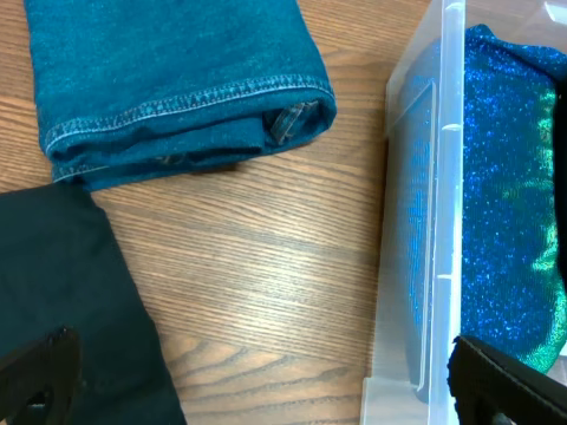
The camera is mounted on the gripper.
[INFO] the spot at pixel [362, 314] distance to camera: 30.8 centimetres
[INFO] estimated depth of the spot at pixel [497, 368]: 7.8 centimetres
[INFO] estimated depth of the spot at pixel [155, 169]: 29.3 centimetres
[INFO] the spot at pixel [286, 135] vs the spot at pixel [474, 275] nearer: the spot at pixel [474, 275]
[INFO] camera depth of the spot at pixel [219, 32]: 27.5 centimetres
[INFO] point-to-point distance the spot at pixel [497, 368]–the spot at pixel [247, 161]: 26.8 centimetres
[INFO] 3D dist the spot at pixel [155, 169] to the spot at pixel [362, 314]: 19.9 centimetres
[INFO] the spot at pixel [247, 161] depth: 32.4 centimetres
